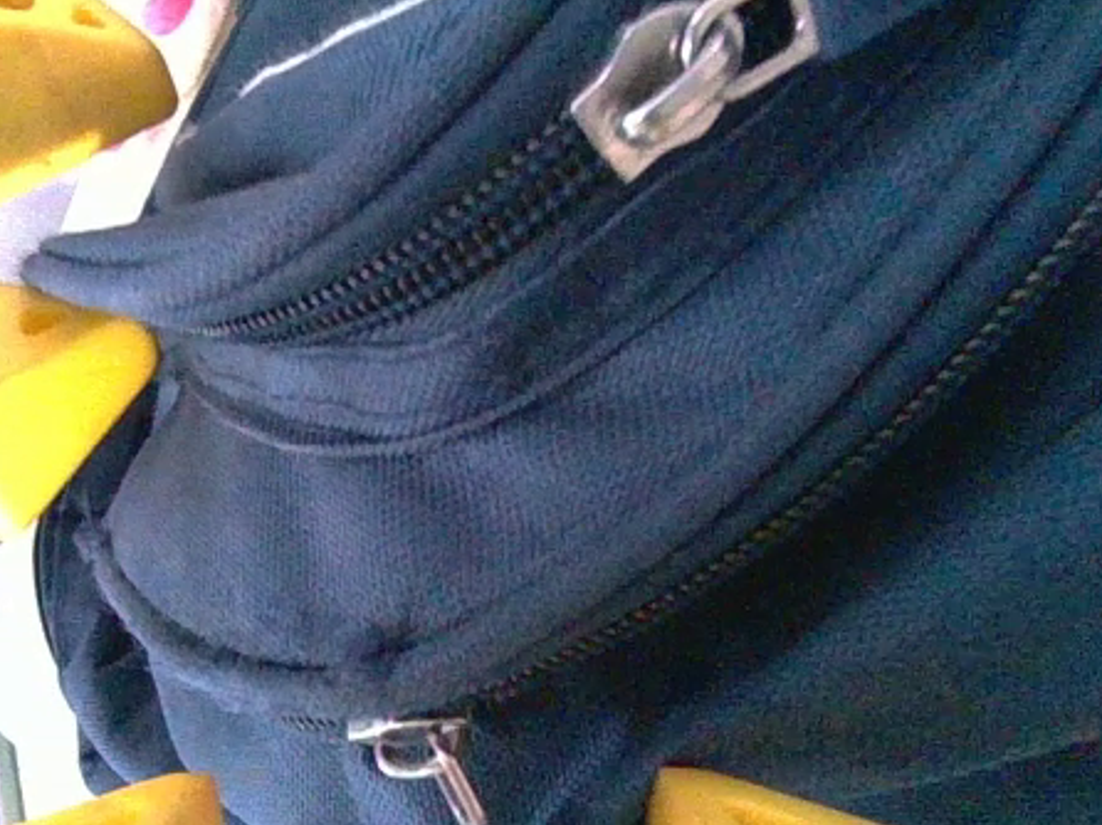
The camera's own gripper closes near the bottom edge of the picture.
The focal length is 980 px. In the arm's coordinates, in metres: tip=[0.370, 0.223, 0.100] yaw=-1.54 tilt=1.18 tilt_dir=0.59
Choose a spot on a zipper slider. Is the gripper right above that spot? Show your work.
Zipper slider: at (408, 747)
Where the gripper would land: (434, 822)
Error right in the image: about 0.001 m
Error up in the image: about 0.007 m
Image right, in the arm's axes = (cos(yaw), sin(yaw)) = (cos(-1.54), sin(-1.54)) = (0.031, -1.000)
Image up, in the arm's axes = (-sin(yaw), cos(yaw)) = (1.000, 0.031)
Move = error right * image right + error up * image up = 0.001 * (0.031, -1.000) + 0.007 * (1.000, 0.031) = (0.007, -0.001) m
New position = tip + move = (0.370, 0.223) + (0.007, -0.001) = (0.377, 0.222) m
Length of the move = sqrt(0.007^2 + (-0.001)^2) = 0.007 m
Lined up (within 0.02 m)? 0.007 < 0.02, so yes
